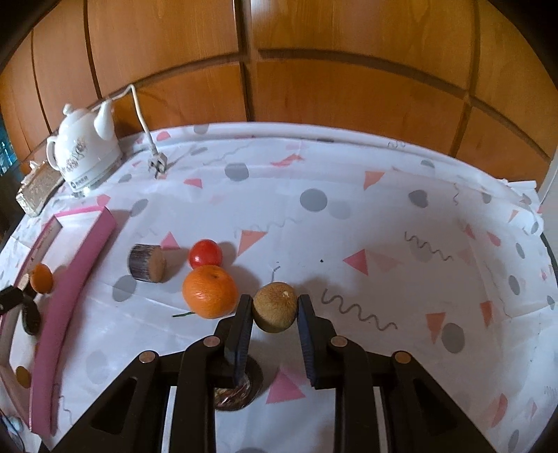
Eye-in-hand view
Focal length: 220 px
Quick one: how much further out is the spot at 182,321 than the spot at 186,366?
0.088 m
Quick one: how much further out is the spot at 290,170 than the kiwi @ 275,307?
0.133 m
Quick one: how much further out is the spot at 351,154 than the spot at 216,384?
0.225 m
